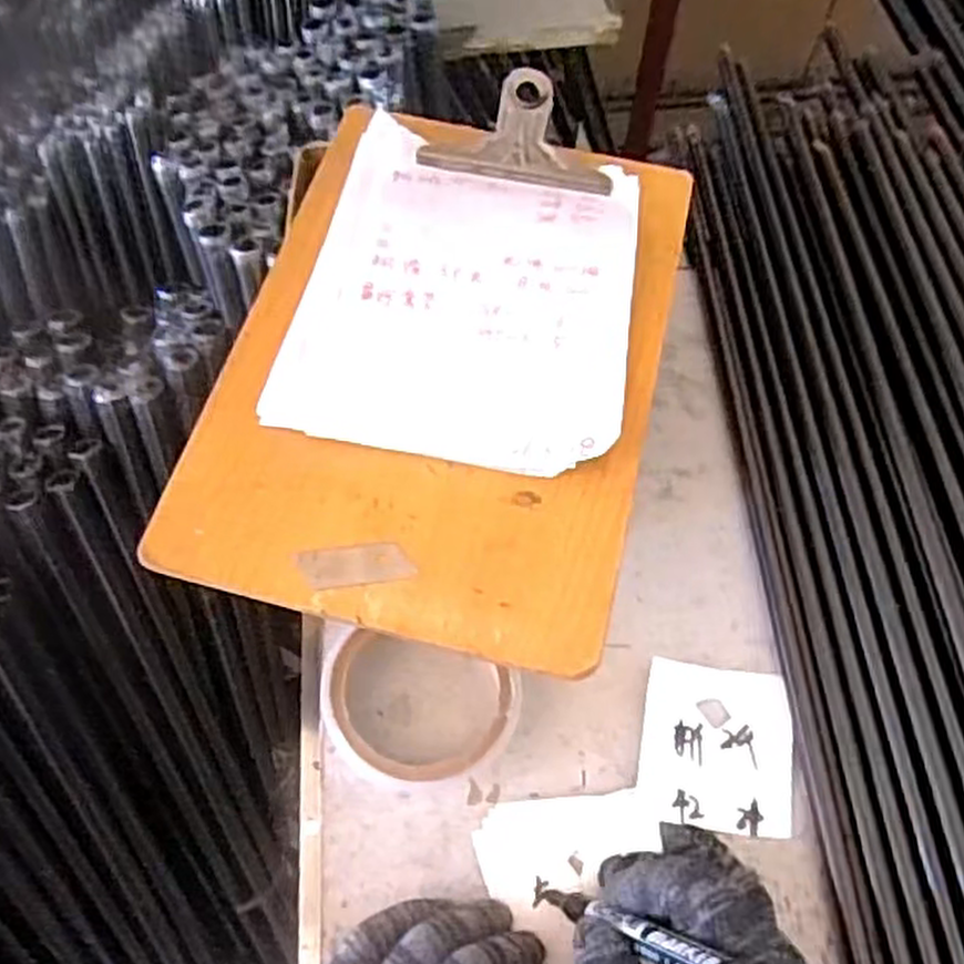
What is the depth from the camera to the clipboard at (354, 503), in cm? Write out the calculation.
Edge pixels: (573, 150), (470, 655)
Actual size parallel to the image plane: about 23.8 cm
Apparent size = sqrt((573 - 470)^2 + (655 - 150)^2) = 515 px
Focal length: about 870 px
Depth = focal length * actual size / apparent size = 870 * 23.8 / 515 = 40.2 cm
